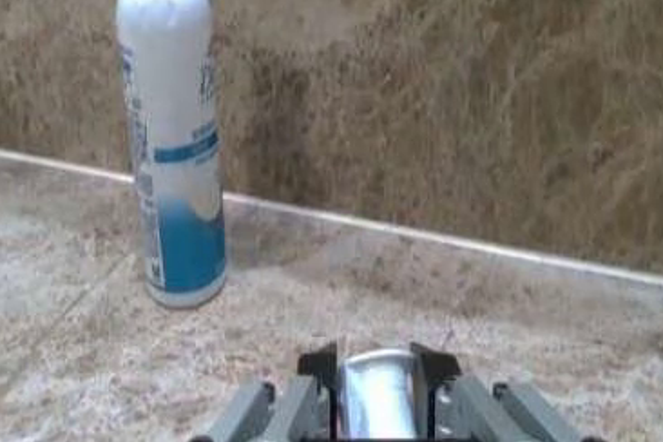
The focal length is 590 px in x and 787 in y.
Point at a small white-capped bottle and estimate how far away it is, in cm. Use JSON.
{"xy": [171, 96], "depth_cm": 24.1}
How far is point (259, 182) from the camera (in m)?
0.338
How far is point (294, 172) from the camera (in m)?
0.331
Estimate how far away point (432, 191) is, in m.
0.313
